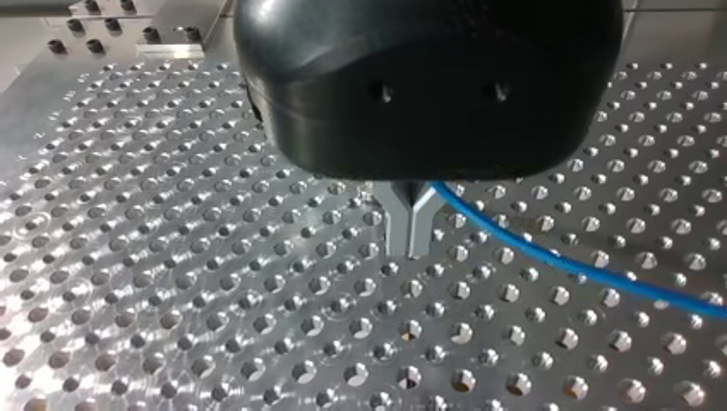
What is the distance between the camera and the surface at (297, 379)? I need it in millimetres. Estimated at 202 mm.
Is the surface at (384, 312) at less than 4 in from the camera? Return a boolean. False
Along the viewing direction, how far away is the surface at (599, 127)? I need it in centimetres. The surface at (599, 127) sits about 28.4 cm away.
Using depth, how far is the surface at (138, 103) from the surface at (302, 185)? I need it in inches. roughly 5.3 in
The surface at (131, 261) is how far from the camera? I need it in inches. That's 9.6 in.
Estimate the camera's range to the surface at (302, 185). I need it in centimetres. Roughly 27.1 cm.
